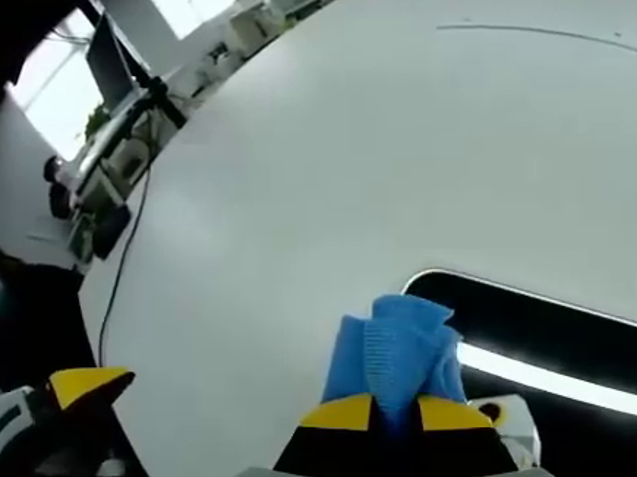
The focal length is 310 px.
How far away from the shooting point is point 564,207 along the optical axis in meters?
0.131

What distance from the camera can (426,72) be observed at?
0.263 meters

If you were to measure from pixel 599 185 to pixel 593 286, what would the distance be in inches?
2.71

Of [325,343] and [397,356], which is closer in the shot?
[397,356]

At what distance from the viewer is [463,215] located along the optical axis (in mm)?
161

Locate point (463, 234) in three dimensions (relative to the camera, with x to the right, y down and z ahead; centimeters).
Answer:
(7.8, -0.3, 15.5)

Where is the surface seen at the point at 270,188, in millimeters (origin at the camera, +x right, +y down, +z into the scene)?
(-43, -44, 265)

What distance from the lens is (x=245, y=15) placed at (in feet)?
11.281

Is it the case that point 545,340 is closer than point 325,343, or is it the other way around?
point 545,340

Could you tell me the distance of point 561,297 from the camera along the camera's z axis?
11.0 cm

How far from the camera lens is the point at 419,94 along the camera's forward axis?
24.6 centimetres

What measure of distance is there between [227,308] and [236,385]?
0.189 ft

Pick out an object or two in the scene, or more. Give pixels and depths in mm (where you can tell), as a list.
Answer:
- white table [508, 135]: 175 mm
- blue cloth [396, 357]: 101 mm
- mirror [626, 406]

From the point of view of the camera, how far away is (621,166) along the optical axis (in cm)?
12.0

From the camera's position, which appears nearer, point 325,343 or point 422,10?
point 325,343

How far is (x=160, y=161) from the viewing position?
50.8cm

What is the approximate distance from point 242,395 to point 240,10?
4.640 meters

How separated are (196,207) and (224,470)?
0.837 feet
